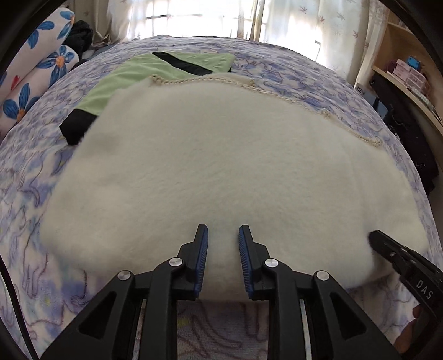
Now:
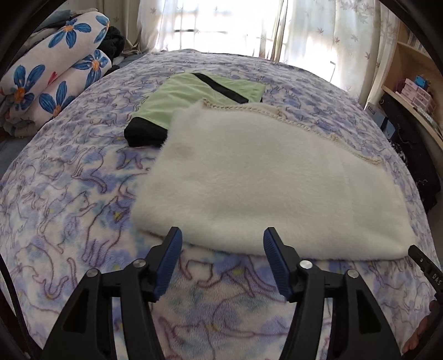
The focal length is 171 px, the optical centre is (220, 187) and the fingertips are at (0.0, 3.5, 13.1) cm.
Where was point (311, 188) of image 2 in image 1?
[299, 182]
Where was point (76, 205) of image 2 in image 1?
[17, 223]
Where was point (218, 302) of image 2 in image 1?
out of view
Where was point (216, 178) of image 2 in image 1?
[143, 178]
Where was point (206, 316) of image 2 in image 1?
out of view
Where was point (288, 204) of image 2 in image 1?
[261, 215]
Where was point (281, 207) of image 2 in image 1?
[248, 220]
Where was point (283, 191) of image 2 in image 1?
[253, 191]
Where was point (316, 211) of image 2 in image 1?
[309, 221]
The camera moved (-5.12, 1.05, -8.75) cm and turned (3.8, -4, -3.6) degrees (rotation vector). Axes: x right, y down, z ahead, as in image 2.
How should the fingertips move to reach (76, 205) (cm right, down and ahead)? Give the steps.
Match in image 1: (17, 223)
Lens distortion: too large to triangulate
Depth by eye ≈ 20.2 cm
Right of the camera ≈ -23.2 cm
Down from the camera ≈ 2.9 cm
Offset = (right, down, depth) - fingertips = (-23.2, 2.9, 20.2) - (0.0, 3.5, 13.1) = (-23.2, -0.6, 7.1) cm
Between the fingers? no
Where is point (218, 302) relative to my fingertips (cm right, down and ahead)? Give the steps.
Match in image 1: out of view, so can't triangulate
Depth by eye ≈ 14.9 cm
Right of the camera ≈ -0.3 cm
Down from the camera ≈ 11.9 cm
Offset = (right, down, depth) - fingertips = (-0.3, 11.9, 14.9) - (0.0, 3.5, 13.1) = (-0.3, 8.4, 1.8) cm
Between the fingers? no
